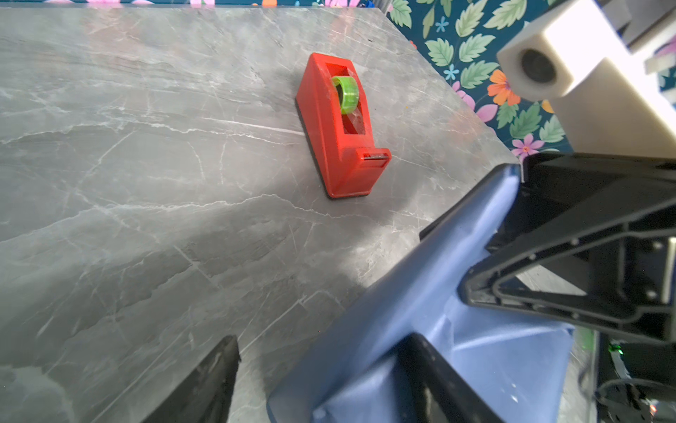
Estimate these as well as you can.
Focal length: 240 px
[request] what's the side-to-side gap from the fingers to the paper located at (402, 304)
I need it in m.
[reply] right: 0.028 m
